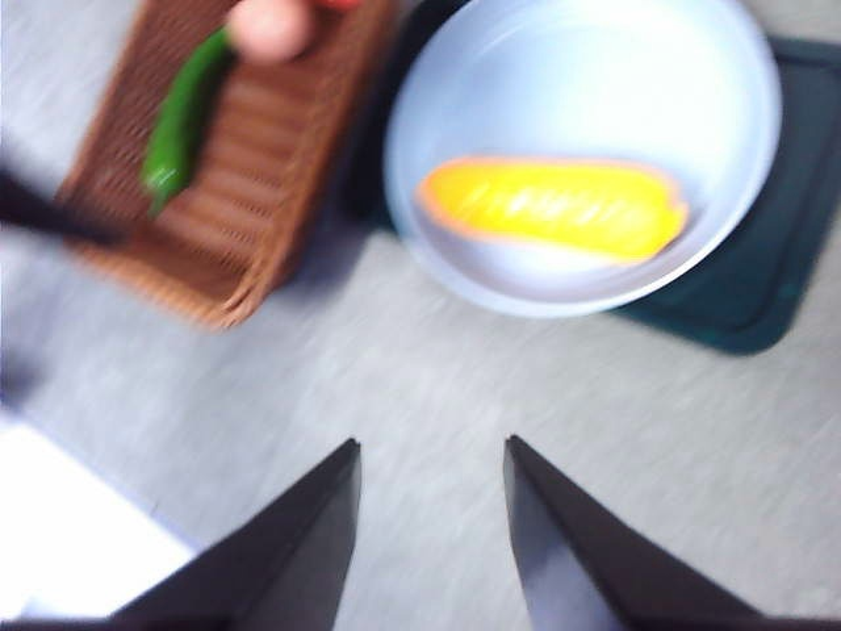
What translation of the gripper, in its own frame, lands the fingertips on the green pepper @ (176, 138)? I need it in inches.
It's 7.0 inches to the left, 1.4 inches up and 13.1 inches forward in the gripper's frame.
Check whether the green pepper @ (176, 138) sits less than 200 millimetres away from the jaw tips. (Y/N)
N
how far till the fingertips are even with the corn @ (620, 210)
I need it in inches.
6.9 inches.
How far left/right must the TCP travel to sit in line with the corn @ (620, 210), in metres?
Approximately 0.089 metres to the right.
